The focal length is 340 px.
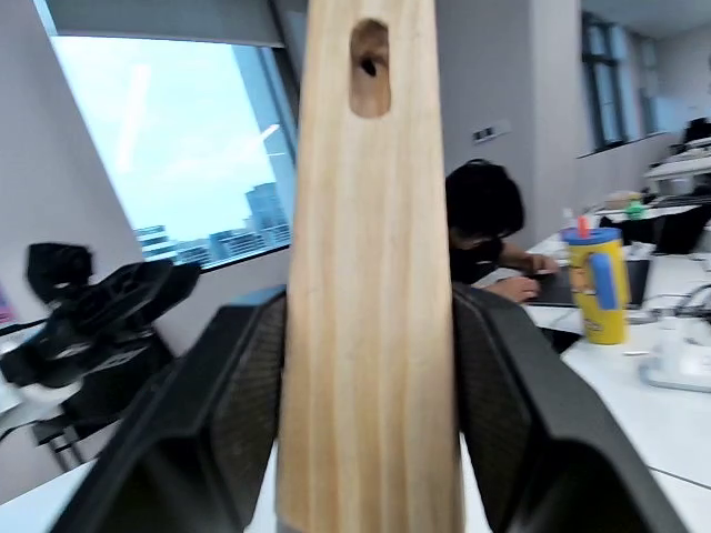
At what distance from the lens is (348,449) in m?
0.07

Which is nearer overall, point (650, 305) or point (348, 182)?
point (348, 182)

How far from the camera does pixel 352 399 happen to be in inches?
2.96

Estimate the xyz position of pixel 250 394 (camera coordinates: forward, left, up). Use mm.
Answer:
(64, 21, -21)

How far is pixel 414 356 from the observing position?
7.6 cm

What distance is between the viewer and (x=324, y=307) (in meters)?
0.08

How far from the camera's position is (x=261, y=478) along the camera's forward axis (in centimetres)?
7.0

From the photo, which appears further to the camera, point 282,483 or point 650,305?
point 650,305

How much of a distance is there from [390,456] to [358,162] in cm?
6.9

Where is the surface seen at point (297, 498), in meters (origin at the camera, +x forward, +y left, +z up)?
(0.074, 0.014, -0.047)

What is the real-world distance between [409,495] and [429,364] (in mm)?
27

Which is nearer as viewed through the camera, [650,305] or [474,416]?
[474,416]

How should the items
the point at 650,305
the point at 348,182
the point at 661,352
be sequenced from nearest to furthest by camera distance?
1. the point at 348,182
2. the point at 661,352
3. the point at 650,305

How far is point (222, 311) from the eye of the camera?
7.2 cm

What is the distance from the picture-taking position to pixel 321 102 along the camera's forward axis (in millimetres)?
87

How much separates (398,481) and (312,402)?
2.4 cm

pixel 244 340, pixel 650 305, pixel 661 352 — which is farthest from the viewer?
pixel 650 305

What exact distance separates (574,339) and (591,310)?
0.229 feet

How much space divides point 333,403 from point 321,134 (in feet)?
0.22

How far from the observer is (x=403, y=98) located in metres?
0.09

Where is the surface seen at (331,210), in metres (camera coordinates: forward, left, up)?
(0.084, 0.007, 0.018)

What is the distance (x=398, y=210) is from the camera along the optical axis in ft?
0.27

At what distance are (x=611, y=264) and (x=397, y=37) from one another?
65.4 centimetres
